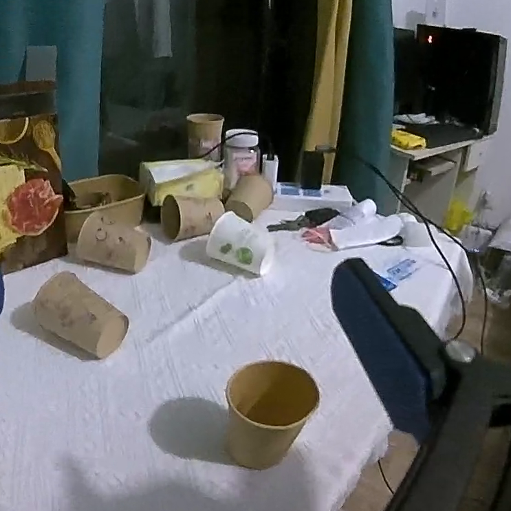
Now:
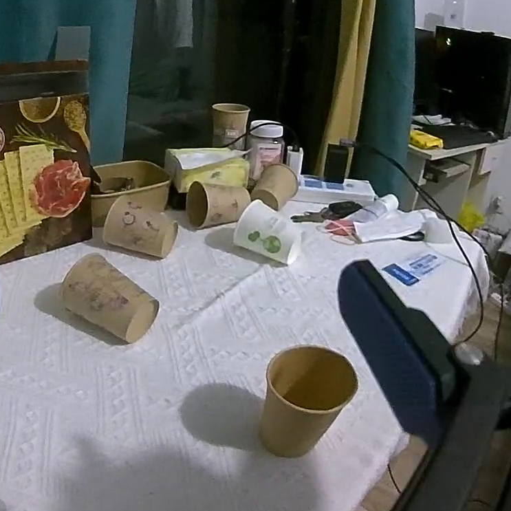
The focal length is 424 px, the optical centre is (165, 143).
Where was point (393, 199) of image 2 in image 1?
[370, 203]
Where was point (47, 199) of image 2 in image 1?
[21, 218]
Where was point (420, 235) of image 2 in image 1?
[399, 239]
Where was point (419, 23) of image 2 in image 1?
[399, 22]
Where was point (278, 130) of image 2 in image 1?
[253, 139]
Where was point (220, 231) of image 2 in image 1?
[194, 243]
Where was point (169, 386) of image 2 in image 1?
[139, 400]
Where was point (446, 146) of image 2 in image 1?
[430, 145]
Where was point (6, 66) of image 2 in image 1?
out of view
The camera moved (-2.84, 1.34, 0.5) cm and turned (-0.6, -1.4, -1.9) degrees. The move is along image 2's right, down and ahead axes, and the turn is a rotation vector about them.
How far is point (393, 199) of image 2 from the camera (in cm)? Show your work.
In image 1: (370, 203)
Lens distortion: too large to triangulate
Estimated depth: about 67.7 cm
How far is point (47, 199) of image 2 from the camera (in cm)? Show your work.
In image 1: (21, 218)
Lens distortion: too large to triangulate
Estimated depth: about 54.7 cm
